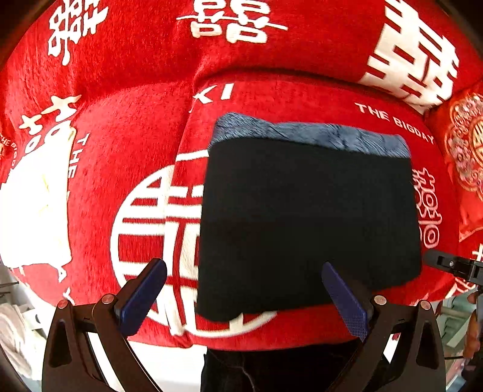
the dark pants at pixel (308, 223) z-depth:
16cm
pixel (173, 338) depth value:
23cm
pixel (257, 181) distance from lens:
16cm
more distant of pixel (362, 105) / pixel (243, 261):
Pixel (362, 105)
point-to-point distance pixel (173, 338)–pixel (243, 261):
21cm
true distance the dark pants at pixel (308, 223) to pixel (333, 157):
8cm
